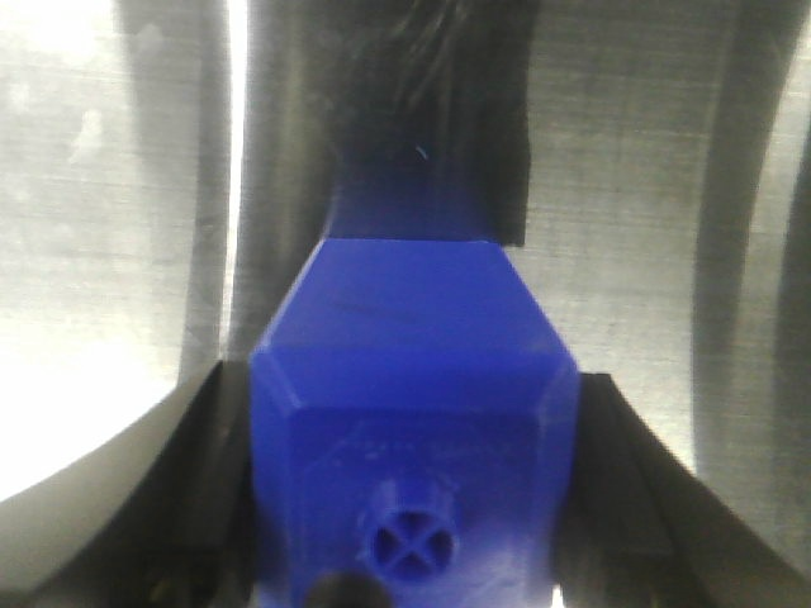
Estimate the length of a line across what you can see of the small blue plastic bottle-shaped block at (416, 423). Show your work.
Actual size ≈ 4.4 cm
Endpoints: (252, 423), (574, 423)
Size in the image = 574 − 252 = 322 px
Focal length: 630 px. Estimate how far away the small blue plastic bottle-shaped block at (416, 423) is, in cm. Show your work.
Depth = focal length × actual size / size in the image = 630 × 4.4 / 322 = 8.6 cm
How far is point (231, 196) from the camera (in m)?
0.137
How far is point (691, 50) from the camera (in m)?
0.130
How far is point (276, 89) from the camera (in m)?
0.132
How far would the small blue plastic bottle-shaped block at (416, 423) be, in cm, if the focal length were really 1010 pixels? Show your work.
Depth = focal length × actual size / size in the image = 1010 × 4.4 / 322 = 13.8 cm
